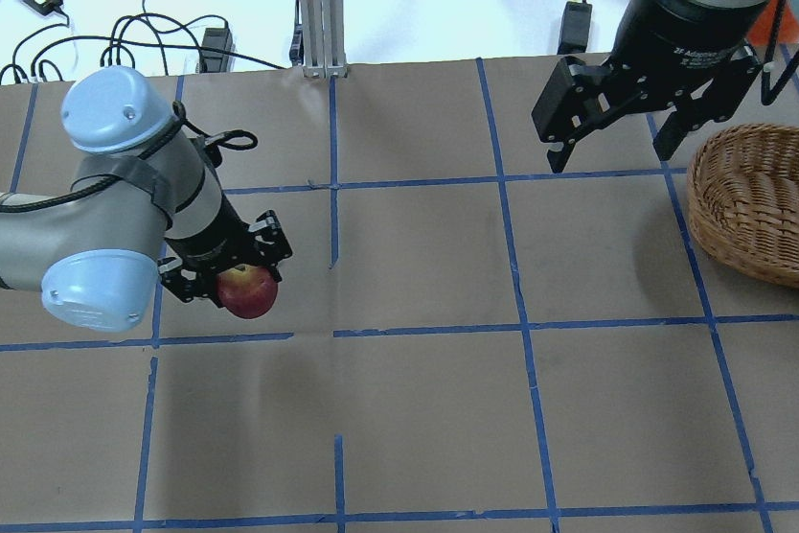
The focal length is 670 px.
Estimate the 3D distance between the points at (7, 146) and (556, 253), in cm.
84.3
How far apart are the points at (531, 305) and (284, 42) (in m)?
0.687
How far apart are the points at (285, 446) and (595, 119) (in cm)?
50.6
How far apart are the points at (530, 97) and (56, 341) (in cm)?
78.8
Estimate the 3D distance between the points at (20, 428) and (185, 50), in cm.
74.4
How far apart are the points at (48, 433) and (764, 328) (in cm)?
92.1
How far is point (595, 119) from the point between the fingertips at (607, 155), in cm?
7.8
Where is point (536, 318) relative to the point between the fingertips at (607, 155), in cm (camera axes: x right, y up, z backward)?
4.1, -12.4, -31.5
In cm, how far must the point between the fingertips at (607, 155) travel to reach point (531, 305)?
34.4
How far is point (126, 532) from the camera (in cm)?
79.4
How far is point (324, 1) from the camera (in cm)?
94.3
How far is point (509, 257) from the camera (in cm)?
91.3
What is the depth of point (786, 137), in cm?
90.6
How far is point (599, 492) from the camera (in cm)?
77.9
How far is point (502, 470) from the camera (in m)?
0.798
